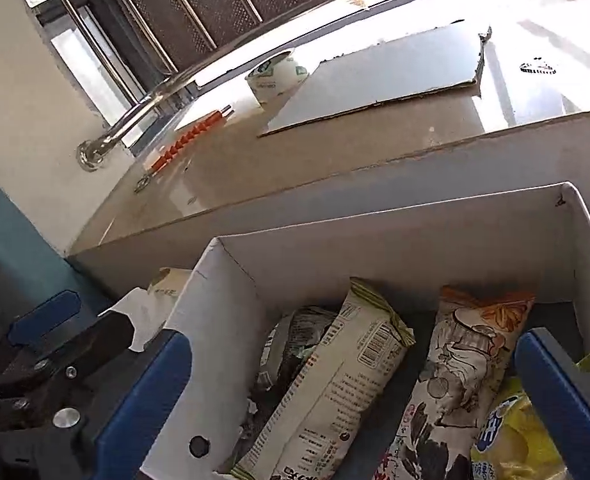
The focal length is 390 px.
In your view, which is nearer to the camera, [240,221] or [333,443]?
[333,443]

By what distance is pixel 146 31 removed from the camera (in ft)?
2.50

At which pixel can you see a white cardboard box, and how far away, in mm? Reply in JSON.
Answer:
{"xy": [395, 236], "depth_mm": 261}

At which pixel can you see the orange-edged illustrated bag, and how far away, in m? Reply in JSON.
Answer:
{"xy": [454, 392], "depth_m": 0.204}

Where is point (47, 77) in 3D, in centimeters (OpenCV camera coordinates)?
(-53.0, -32.2, 65.3)

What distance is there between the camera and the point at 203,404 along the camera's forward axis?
304mm

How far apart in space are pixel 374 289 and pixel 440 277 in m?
0.06

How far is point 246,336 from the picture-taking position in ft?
1.19

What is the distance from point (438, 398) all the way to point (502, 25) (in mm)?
425

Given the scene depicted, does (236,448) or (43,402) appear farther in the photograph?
(236,448)

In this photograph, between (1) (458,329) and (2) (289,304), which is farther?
(2) (289,304)

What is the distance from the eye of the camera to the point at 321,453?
0.821 ft

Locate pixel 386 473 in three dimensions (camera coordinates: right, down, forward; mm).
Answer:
(53, 150, 215)

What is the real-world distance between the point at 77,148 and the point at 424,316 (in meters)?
0.73

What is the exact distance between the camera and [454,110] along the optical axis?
11.69 inches

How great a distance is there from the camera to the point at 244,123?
567 millimetres

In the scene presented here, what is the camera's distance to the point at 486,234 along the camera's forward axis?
0.750ft

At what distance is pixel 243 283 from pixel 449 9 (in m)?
0.51

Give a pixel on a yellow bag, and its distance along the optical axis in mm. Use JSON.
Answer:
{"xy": [523, 475], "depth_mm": 138}

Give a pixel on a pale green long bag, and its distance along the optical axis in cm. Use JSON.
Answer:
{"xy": [331, 385], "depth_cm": 25.9}

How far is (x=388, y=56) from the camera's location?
1.502ft

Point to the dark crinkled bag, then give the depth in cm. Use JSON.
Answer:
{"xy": [287, 347], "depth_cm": 31.7}
